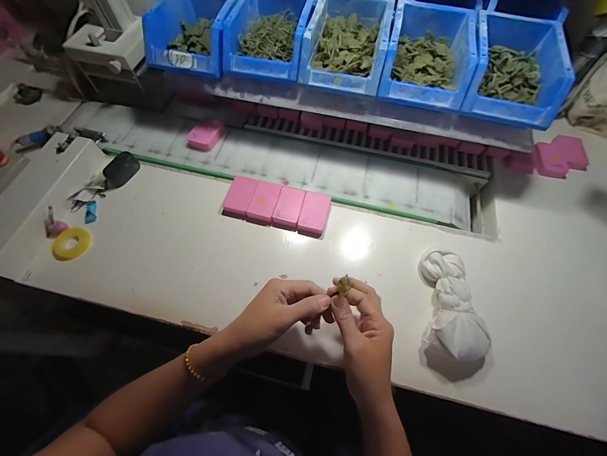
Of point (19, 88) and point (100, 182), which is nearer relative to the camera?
point (100, 182)

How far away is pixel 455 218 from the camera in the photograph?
0.473m

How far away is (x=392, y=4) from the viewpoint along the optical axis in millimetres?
436

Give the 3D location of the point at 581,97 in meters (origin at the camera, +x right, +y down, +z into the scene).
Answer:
(0.556, -0.260, 0.539)

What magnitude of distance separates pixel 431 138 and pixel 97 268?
63.1cm

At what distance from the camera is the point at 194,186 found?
0.487 meters

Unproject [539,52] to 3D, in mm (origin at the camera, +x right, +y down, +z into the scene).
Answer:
(382, -283, 435)

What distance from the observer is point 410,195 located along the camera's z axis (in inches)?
19.11

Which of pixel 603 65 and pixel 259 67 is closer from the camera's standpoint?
pixel 259 67

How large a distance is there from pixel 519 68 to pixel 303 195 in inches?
14.99

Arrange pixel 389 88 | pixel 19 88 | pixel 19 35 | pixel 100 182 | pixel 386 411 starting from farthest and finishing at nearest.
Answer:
1. pixel 19 35
2. pixel 19 88
3. pixel 100 182
4. pixel 389 88
5. pixel 386 411

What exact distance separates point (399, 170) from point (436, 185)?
72 millimetres

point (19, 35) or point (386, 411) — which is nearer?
point (386, 411)

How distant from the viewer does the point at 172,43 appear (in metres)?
0.456

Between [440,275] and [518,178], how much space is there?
0.289 metres

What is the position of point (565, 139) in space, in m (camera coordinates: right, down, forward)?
(0.533, -0.179, 0.548)

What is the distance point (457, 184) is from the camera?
1.672 feet

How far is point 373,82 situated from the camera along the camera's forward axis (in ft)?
1.326

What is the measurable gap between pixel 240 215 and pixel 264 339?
23.4 centimetres

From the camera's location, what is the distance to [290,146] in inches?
21.14

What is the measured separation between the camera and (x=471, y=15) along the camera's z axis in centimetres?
42.3

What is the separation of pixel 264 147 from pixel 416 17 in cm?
33.8

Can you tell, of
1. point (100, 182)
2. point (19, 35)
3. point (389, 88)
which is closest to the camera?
point (389, 88)
